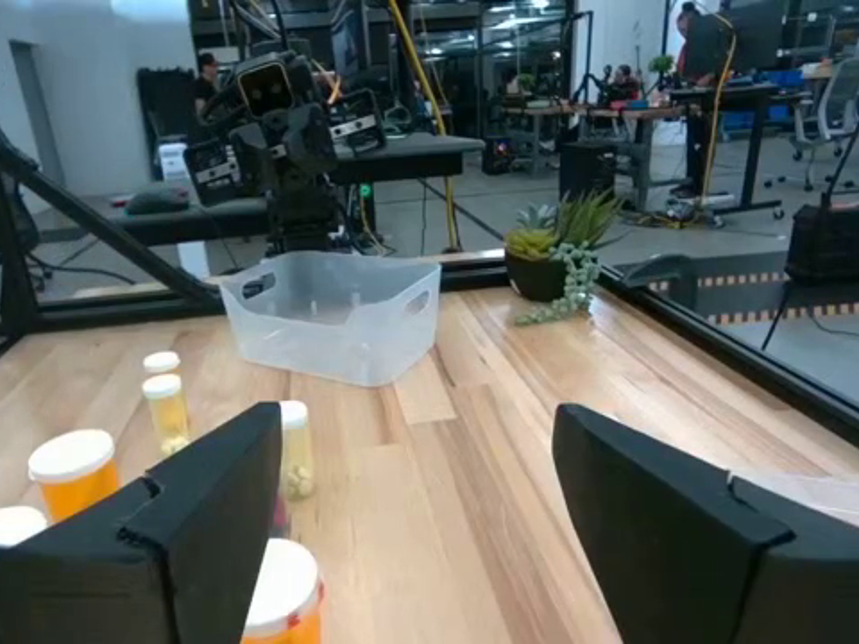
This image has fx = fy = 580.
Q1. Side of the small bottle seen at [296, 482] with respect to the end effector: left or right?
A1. left

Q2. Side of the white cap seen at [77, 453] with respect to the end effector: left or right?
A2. left

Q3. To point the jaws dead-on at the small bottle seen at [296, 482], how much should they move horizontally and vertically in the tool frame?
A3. left: 2.3 in, down: 6.9 in

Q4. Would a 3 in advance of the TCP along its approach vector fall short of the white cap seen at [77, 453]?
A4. yes

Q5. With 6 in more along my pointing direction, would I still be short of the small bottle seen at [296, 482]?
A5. yes

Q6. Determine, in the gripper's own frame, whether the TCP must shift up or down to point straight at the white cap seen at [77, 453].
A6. down

